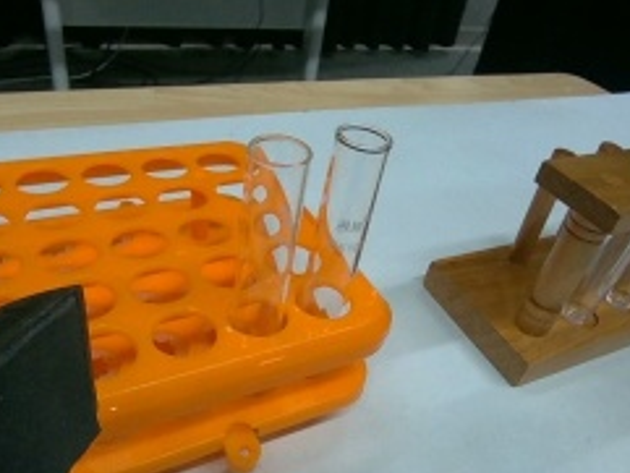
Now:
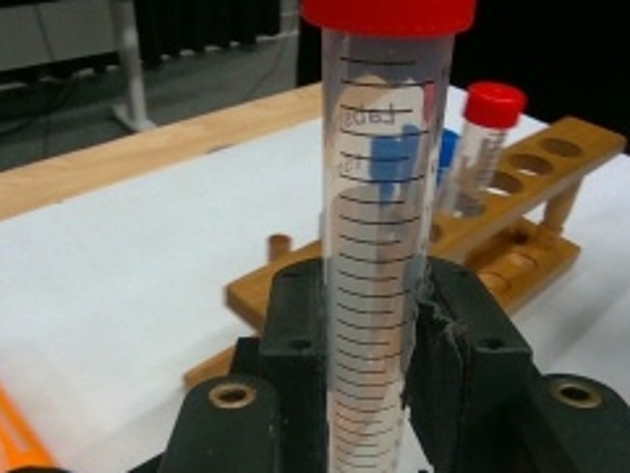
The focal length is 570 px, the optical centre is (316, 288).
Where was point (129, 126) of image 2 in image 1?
hidden
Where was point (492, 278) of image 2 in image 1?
out of view
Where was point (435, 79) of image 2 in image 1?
moved
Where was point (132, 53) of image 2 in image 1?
[316, 34]
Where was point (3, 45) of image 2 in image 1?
[208, 5]
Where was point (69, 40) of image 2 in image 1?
[264, 11]
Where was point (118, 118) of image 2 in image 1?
hidden
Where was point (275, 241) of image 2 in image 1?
[563, 153]
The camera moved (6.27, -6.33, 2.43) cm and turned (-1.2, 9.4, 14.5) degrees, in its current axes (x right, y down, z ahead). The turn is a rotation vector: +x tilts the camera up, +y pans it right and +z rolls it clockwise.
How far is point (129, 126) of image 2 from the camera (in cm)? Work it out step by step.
In image 1: hidden, so can't triangulate
Estimated depth ≈ 179.4 cm
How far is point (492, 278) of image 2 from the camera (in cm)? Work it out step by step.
In image 1: out of view, so can't triangulate
Estimated depth ≈ 31.4 cm
